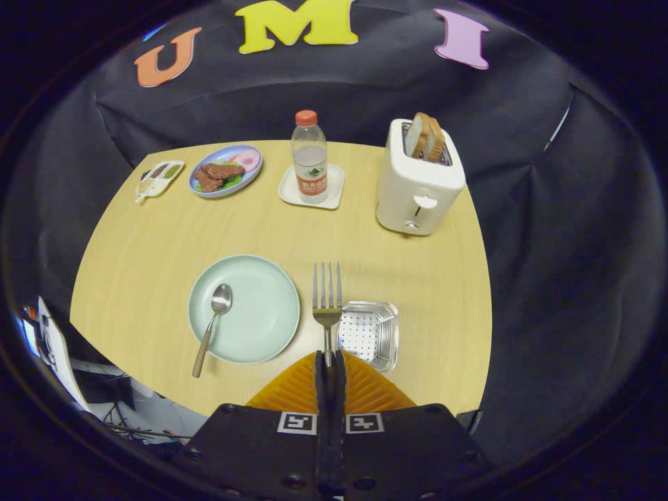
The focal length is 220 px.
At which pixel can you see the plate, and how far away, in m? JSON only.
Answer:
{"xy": [262, 306], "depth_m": 0.350}

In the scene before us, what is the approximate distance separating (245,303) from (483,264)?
0.475 metres

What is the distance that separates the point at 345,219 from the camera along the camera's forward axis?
17.65 inches

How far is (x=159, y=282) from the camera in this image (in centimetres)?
36.3

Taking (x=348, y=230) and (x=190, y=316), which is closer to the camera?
(x=190, y=316)

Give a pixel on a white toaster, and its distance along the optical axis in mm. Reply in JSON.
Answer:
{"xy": [415, 184], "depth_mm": 297}

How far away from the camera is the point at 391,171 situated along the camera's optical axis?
0.309 metres

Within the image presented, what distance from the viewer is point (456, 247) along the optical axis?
1.378 feet

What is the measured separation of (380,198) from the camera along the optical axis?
0.402 m

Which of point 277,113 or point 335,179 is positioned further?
point 277,113

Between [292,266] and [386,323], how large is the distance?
0.645 feet

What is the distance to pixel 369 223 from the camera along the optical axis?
0.445m

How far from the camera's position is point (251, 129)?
2.036 ft

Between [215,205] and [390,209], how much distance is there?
386 millimetres

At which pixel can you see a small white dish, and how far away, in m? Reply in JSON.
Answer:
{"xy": [160, 179], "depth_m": 0.486}

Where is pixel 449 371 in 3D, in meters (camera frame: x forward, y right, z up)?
(0.291, 0.198, -0.238)

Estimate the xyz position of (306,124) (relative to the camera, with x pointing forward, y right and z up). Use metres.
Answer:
(0.277, -0.040, 0.211)

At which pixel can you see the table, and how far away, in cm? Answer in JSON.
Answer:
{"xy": [147, 229], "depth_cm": 42.6}

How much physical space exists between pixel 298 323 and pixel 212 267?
19.0cm

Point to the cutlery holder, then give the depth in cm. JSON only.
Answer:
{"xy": [370, 334], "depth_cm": 32.9}

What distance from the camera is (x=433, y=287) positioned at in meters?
0.376

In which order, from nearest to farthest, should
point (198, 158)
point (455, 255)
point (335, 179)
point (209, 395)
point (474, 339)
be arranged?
point (209, 395) → point (474, 339) → point (455, 255) → point (335, 179) → point (198, 158)

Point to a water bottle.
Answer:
(309, 156)
